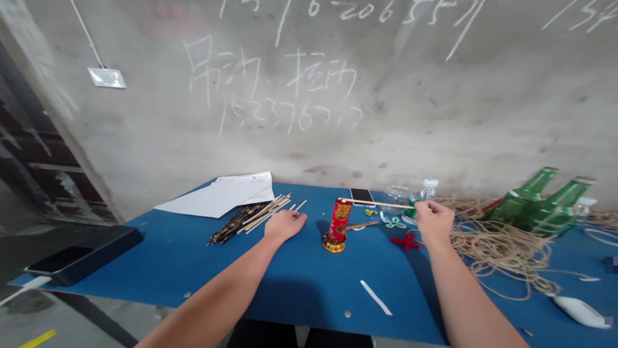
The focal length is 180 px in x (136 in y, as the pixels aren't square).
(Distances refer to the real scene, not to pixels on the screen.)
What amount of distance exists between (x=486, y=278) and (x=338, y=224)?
13.51 inches

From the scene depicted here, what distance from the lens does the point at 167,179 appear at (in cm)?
98.1

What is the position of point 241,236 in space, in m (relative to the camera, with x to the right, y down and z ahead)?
(-0.163, 0.203, 0.439)

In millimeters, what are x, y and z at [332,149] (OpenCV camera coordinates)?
(97, -126, 751)

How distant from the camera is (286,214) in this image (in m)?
0.45

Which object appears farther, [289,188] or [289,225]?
[289,188]

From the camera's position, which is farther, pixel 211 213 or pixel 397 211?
pixel 397 211

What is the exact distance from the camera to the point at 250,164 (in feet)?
2.81

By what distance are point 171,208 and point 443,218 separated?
0.70 m

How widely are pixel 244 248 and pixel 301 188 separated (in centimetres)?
42.5

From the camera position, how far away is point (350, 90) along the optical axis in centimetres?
64.5

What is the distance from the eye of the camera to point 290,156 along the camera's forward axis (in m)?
0.80

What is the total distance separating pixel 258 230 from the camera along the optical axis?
18.44 inches

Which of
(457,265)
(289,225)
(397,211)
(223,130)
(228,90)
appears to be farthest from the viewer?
(223,130)

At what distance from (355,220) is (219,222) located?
378 mm

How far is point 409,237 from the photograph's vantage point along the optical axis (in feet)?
1.51

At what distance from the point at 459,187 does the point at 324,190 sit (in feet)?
1.95

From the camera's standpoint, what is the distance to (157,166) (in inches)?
36.79

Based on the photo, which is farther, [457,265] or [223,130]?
[223,130]

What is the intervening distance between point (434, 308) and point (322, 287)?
0.649 ft

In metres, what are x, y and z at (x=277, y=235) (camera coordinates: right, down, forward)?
(-0.067, 0.179, 0.386)

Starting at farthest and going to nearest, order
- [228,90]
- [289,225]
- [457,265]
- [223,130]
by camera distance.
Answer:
[223,130], [228,90], [289,225], [457,265]

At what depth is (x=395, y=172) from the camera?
0.76m
